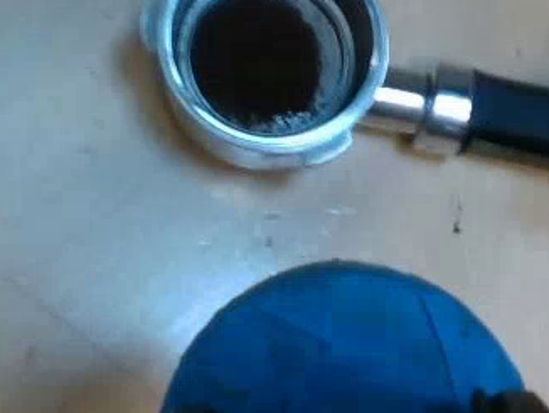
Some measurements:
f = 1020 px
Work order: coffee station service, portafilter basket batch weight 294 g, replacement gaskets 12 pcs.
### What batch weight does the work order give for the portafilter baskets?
The work order gives a batch weight of 294 g.

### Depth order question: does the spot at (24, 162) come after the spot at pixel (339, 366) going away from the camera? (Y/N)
Y

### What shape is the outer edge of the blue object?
Its visible edge is a rounded curve, like part of a circle.

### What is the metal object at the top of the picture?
It is a portafilter from an espresso machine.

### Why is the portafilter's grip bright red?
The grip isn't red; it is black.

